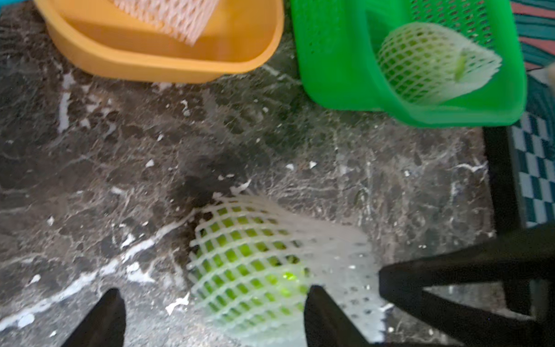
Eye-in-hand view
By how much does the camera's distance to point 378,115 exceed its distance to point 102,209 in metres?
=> 0.195
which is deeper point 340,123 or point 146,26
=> point 340,123
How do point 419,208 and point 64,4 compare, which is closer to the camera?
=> point 64,4
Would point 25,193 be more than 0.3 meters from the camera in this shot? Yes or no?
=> No
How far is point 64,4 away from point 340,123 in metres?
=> 0.275
